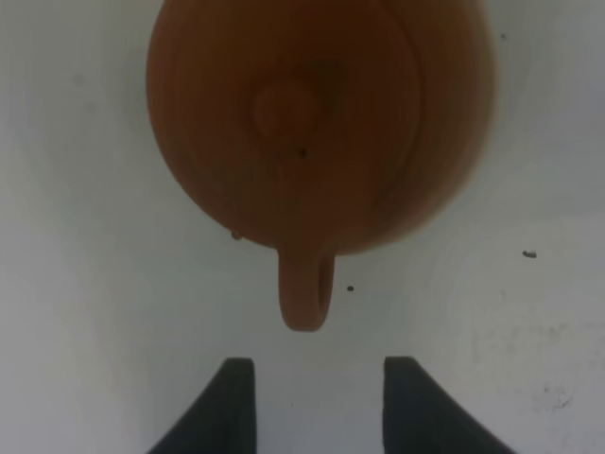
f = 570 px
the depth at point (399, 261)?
0.235m
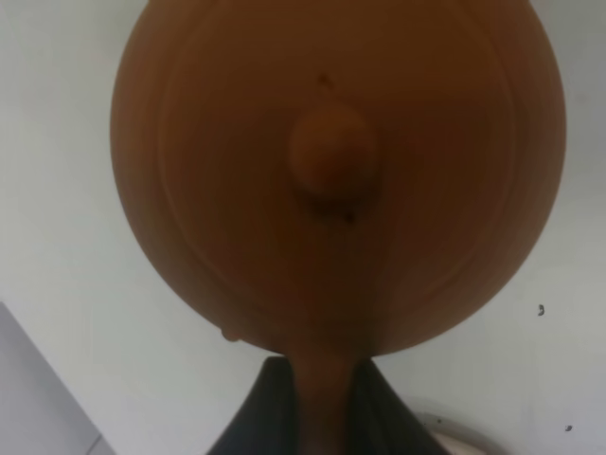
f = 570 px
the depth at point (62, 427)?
0.386m
